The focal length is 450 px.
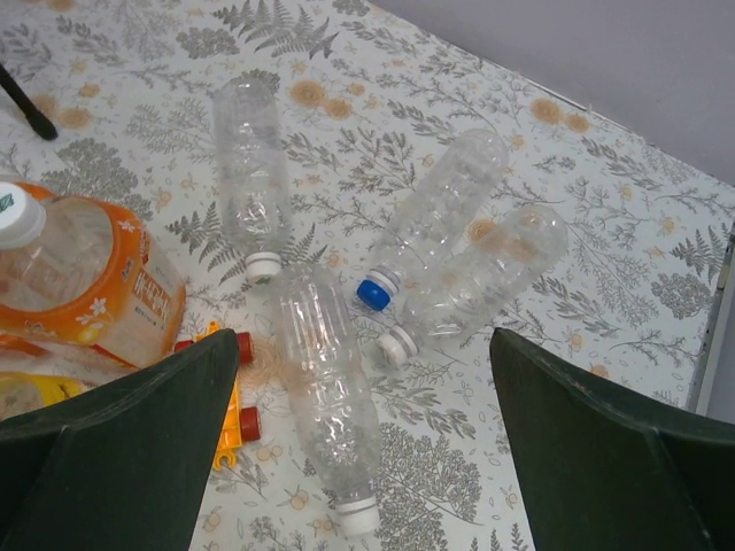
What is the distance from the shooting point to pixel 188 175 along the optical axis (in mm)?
465

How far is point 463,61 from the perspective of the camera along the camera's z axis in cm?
56.9

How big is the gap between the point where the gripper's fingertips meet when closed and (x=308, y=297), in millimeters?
224

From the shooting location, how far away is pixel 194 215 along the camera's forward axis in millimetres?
449

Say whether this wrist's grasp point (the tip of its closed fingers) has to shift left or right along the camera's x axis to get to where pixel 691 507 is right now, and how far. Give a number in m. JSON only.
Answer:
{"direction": "right", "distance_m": 0.044}

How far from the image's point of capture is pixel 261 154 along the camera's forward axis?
0.471m

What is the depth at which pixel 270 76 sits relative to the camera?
20.68 inches

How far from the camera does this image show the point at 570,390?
92mm

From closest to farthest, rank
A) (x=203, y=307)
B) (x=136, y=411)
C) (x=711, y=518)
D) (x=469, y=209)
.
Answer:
(x=711, y=518)
(x=136, y=411)
(x=203, y=307)
(x=469, y=209)

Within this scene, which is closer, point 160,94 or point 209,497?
point 209,497

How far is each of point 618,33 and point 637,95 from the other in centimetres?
8.2

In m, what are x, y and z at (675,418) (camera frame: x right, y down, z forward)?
(0.052, 0.023, 0.076)

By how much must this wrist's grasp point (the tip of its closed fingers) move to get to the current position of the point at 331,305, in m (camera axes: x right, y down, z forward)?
(-0.029, 0.002, 0.222)

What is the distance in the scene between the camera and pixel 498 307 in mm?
425

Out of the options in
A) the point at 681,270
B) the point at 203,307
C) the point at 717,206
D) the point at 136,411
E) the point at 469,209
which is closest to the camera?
the point at 136,411

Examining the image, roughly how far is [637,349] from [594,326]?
48 mm

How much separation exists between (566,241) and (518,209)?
6.6 centimetres

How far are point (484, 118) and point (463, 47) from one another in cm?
12.4

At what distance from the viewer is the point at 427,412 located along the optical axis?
1.318ft

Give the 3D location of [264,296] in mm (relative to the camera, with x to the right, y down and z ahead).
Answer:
(-97, 15, 425)

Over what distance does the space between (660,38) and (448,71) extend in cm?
23.0

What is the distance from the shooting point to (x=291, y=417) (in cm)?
38.8

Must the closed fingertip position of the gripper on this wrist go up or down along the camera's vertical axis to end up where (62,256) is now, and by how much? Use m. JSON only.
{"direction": "up", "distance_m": 0.032}

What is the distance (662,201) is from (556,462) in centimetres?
53.6

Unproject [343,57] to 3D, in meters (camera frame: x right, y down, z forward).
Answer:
(-0.029, -0.272, 0.549)

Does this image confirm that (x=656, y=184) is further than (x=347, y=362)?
Yes
